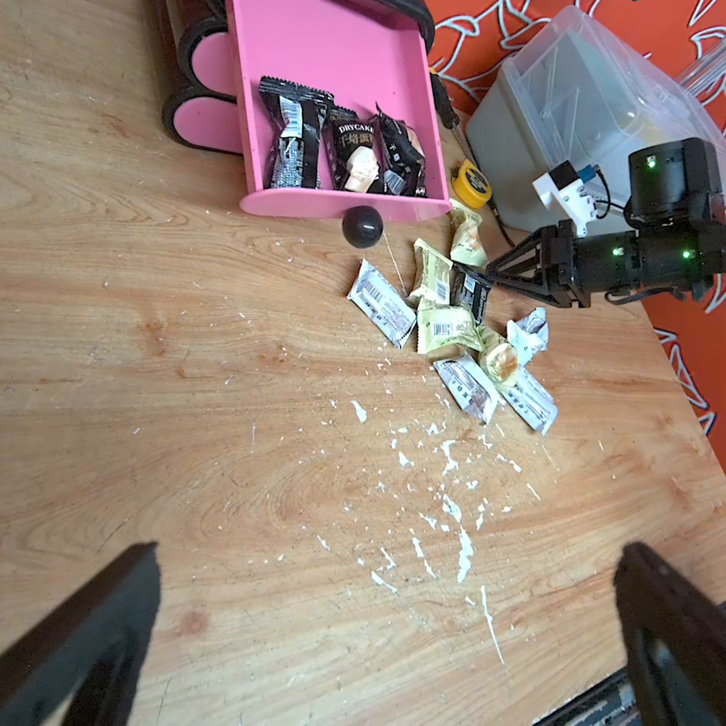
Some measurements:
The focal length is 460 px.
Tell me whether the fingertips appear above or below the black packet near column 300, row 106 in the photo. below
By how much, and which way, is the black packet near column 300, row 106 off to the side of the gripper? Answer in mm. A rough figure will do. left 58
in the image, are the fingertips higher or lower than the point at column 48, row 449 lower
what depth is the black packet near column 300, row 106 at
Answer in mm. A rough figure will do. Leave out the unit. 322
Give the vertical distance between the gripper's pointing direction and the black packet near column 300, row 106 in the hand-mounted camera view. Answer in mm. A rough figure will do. up 59
